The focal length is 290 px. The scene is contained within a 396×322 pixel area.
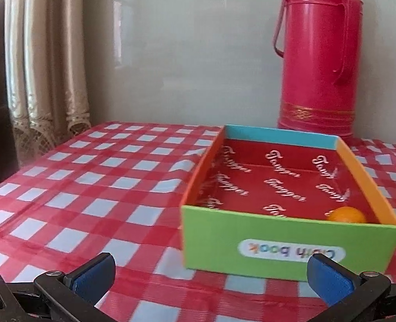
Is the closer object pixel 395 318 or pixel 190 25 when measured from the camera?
pixel 395 318

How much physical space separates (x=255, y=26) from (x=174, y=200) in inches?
17.61

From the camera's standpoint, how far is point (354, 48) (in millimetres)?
392

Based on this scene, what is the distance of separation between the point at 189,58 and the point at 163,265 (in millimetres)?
521

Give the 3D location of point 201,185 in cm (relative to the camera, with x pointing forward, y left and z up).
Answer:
(27.2, -0.3, -2.3)

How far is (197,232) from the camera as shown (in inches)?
7.99

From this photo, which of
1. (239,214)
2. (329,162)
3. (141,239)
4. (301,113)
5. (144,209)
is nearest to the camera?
(239,214)

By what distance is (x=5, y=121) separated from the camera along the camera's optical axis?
0.65 metres

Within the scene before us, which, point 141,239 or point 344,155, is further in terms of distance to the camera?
point 344,155

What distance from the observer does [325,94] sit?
0.45 metres

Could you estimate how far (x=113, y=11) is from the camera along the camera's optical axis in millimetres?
634

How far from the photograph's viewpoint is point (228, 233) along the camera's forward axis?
0.648 feet

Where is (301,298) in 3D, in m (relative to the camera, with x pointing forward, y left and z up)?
(0.187, -0.075, -0.099)

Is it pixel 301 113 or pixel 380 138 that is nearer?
pixel 301 113

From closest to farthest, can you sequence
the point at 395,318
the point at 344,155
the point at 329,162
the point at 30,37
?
the point at 395,318
the point at 344,155
the point at 329,162
the point at 30,37

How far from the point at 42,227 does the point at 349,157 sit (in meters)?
0.35

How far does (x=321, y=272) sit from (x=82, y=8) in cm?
72.0

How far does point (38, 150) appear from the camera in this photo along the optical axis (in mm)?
617

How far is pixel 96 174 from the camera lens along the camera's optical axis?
390 millimetres

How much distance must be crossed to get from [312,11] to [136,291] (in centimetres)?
46.6

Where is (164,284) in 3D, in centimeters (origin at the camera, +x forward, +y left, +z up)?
(20.3, 2.5, -9.1)

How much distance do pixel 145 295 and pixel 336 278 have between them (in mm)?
142

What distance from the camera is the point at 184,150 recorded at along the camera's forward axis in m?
0.48
